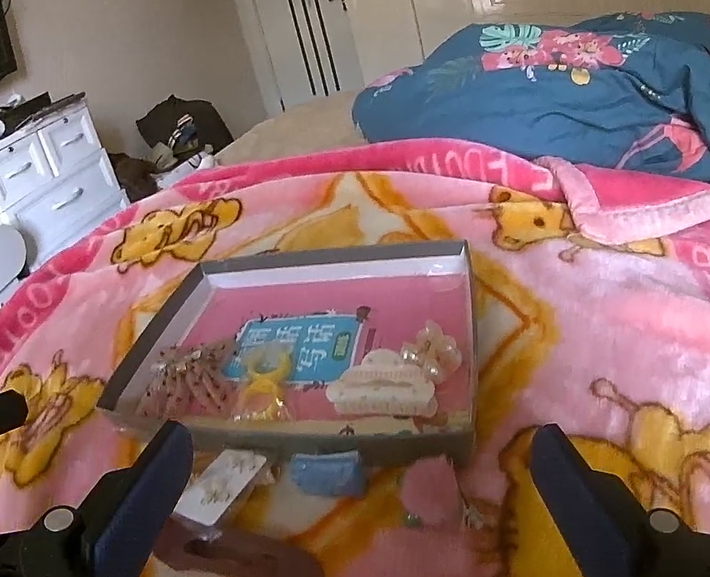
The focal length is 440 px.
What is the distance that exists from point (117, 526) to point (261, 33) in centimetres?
363.2

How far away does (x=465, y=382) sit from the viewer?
31.5 cm

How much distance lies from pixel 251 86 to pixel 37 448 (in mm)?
3360

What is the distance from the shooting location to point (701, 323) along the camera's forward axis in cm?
27.6

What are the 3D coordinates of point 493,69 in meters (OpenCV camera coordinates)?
(0.201, -0.324, 0.564)

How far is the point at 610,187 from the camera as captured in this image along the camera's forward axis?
0.448 metres

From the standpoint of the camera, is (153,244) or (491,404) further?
(153,244)

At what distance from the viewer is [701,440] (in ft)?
0.684

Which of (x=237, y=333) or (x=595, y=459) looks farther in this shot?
(x=237, y=333)

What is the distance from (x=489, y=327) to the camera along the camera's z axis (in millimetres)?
357

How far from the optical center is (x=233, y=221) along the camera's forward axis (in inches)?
26.18

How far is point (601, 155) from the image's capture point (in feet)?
1.705

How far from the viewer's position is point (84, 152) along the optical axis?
138.5cm

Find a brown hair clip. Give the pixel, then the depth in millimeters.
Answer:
(244, 561), 210 millimeters

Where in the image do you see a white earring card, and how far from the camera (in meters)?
[223,479], 0.250 meters

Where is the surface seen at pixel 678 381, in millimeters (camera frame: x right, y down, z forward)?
(238, 66, 252)

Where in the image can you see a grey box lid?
(469, 340)

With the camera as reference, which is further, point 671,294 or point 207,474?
point 671,294

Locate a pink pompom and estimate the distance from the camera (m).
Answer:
(430, 486), 0.226 m

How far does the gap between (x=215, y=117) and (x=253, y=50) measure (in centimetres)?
128.6

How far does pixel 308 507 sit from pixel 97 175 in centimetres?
164.9
